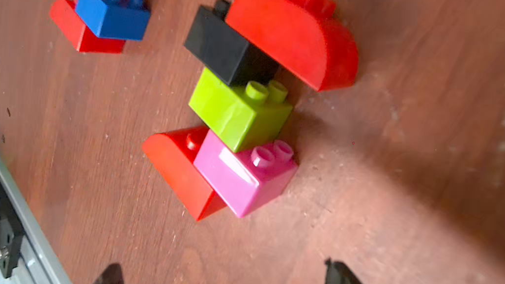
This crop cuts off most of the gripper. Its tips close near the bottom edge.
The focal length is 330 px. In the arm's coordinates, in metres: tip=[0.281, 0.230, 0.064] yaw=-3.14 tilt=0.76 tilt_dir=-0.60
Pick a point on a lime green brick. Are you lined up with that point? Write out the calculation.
Lime green brick: pixel (246, 113)
Spot straight below the gripper: (316, 214)
Offset right in the picture ≈ -0.018 m
Offset up in the picture ≈ 0.042 m
Picture right, in the arm's axes = (cos(yaw), sin(yaw)) = (cos(-3.14), sin(-3.14)) = (-1.000, -0.002)
Picture up, in the arm's axes = (-sin(yaw), cos(yaw)) = (0.002, -1.000)
Move = offset right × picture right + offset up × picture up = -0.018 × (-1.000, -0.002) + 0.042 × (0.002, -1.000) = (0.018, -0.042) m
New position = tip + move = (0.281, 0.230) + (0.018, -0.042) = (0.299, 0.188) m
Distance to move = √(0.018² + (-0.042)²) = 0.046 m
Lined up (within 0.02 m)? 0.046 ≥ 0.02, so no
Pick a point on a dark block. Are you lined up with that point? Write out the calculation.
Dark block: pixel (223, 49)
Spot straight below the gripper: (316, 214)
Offset right in the picture ≈ -0.031 m
Offset up in the picture ≈ 0.065 m
Picture right, in the arm's axes = (cos(yaw), sin(yaw)) = (cos(-3.14), sin(-3.14)) = (-1.000, -0.002)
Picture up, in the arm's axes = (-sin(yaw), cos(yaw)) = (0.002, -1.000)
Move = offset right × picture right + offset up × picture up = -0.031 × (-1.000, -0.002) + 0.065 × (0.002, -1.000) = (0.031, -0.065) m
New position = tip + move = (0.281, 0.230) + (0.031, -0.065) = (0.312, 0.165) m
Distance to move = √(0.031² + (-0.065)²) = 0.072 m
Lined up (within 0.02 m)? 0.072 ≥ 0.02, so no
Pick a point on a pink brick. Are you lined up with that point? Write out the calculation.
Pink brick: pixel (249, 177)
Spot straight below the gripper: (316, 214)
Offset right in the picture ≈ -0.016 m
Offset up in the picture ≈ 0.019 m
Picture right, in the arm's axes = (cos(yaw), sin(yaw)) = (cos(-3.14), sin(-3.14)) = (-1.000, -0.002)
Picture up, in the arm's axes = (-sin(yaw), cos(yaw)) = (0.002, -1.000)
Move = offset right × picture right + offset up × picture up = -0.016 × (-1.000, -0.002) + 0.019 × (0.002, -1.000) = (0.016, -0.019) m
New position = tip + move = (0.281, 0.230) + (0.016, -0.019) = (0.297, 0.211) m
Distance to move = √(0.016² + (-0.019)²) = 0.025 m
Lined up (within 0.02 m)? 0.025 ≥ 0.02, so no
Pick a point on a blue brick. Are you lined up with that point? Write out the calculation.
Blue brick: pixel (115, 17)
Spot straight below the gripper: (316, 214)
Offset right in the picture ≈ -0.117 m
Offset up in the picture ≈ 0.086 m
Picture right, in the arm's axes = (cos(yaw), sin(yaw)) = (cos(-3.14), sin(-3.14)) = (-1.000, -0.002)
Picture up, in the arm's axes = (-sin(yaw), cos(yaw)) = (0.002, -1.000)
Move = offset right × picture right + offset up × picture up = -0.117 × (-1.000, -0.002) + 0.086 × (0.002, -1.000) = (0.117, -0.086) m
New position = tip + move = (0.281, 0.230) + (0.117, -0.086) = (0.398, 0.144) m
Distance to move = √(0.117² + (-0.086)²) = 0.145 m
Lined up (within 0.02 m)? 0.145 ≥ 0.02, so no
